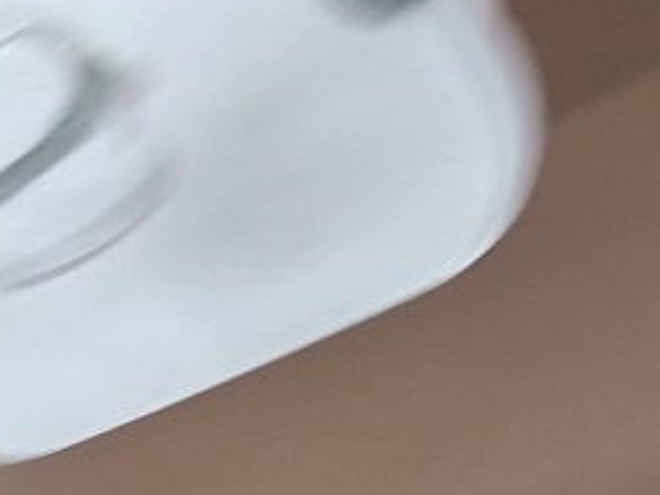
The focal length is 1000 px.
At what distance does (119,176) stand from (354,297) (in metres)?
0.088

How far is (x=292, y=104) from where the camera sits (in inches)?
12.01

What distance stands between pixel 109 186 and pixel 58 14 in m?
0.060

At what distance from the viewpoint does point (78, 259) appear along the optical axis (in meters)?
0.368

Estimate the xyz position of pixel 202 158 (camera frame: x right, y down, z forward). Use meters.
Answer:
(-0.040, -0.028, 0.326)

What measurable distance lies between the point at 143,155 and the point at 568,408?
0.323 metres

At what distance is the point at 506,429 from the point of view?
1.893 ft

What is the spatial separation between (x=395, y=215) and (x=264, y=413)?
0.331 metres

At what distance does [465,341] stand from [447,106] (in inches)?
10.80

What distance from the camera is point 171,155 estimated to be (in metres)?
0.329

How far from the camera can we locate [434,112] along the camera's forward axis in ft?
0.967

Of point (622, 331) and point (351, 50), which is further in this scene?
point (622, 331)

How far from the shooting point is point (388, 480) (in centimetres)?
63.0

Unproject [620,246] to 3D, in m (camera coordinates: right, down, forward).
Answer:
(0.144, 0.000, 0.489)

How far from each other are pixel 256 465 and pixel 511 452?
173mm

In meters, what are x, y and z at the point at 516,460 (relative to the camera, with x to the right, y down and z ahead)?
(0.113, 0.129, 0.589)

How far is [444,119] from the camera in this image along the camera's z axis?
0.296m

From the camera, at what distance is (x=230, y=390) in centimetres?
61.8

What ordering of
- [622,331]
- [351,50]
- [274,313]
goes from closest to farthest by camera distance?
[351,50] < [274,313] < [622,331]

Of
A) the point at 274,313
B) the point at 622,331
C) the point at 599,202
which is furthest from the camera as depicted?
the point at 622,331

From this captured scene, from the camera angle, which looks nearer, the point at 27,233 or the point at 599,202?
the point at 27,233

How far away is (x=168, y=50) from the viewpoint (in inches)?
12.05

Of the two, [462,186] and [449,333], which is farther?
[449,333]
